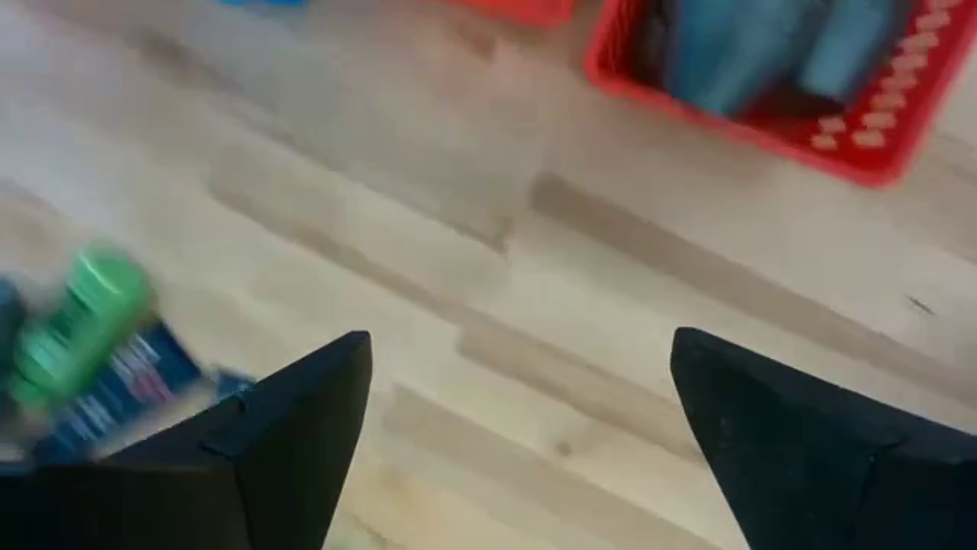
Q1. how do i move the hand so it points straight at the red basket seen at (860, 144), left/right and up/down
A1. Right by 5.0in; up by 1.5in

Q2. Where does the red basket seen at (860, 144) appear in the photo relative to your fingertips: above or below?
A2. Above

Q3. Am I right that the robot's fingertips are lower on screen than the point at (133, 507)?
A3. No

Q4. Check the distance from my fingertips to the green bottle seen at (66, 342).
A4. Approximately 11.0in

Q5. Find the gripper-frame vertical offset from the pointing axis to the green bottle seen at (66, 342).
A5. Down by 2.7in

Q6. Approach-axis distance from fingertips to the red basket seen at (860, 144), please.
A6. Approximately 3.6in

